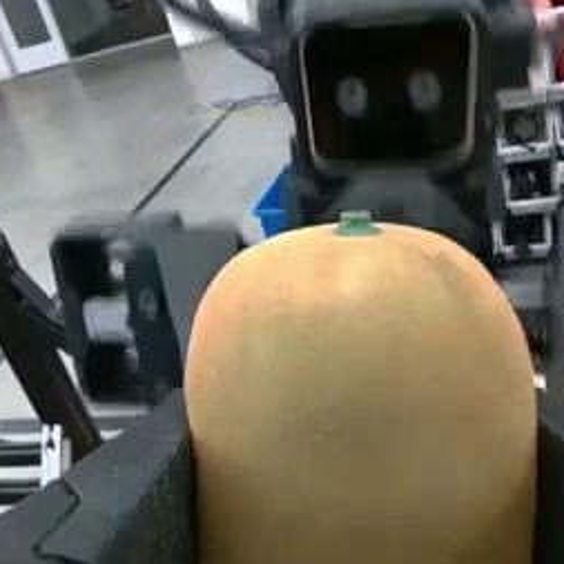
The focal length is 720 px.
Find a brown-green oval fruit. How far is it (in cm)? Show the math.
Position in the image: (360, 453)
Endpoints: (195, 452), (536, 452)
Span in pixels = 536 − 195 = 341 px
Actual span ≈ 4.2 cm
Depth = focal length × actual span ÷ span in pixels = 720 × 4.2 ÷ 341 = 8.9 cm
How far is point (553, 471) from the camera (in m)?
0.086
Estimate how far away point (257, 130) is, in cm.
447.1
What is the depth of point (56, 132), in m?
5.089
